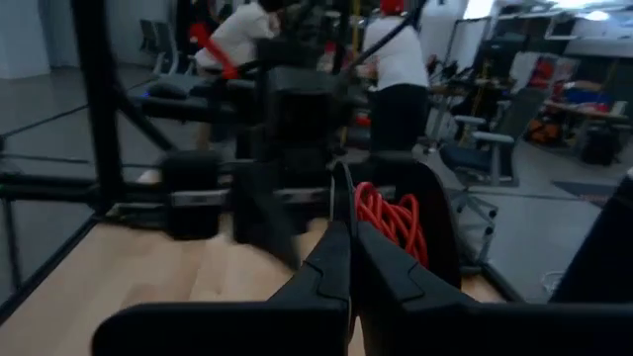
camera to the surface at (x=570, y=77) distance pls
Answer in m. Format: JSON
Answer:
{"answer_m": 4.967}
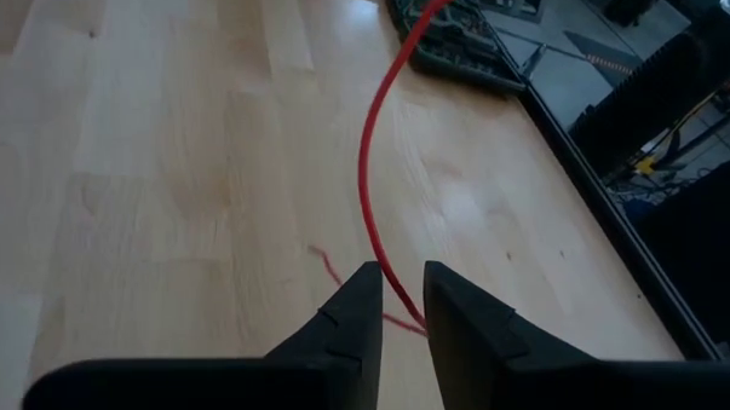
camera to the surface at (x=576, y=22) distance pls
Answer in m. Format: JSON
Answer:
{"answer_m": 4.103}
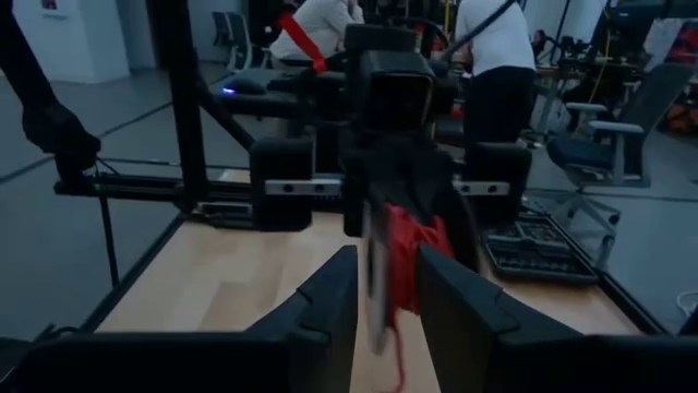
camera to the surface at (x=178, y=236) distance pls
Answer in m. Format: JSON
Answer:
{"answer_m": 0.605}
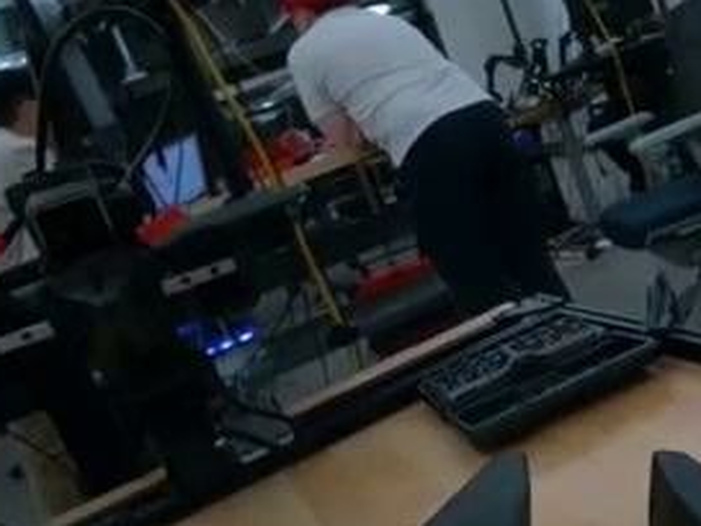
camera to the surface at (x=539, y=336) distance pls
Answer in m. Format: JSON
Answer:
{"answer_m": 0.744}
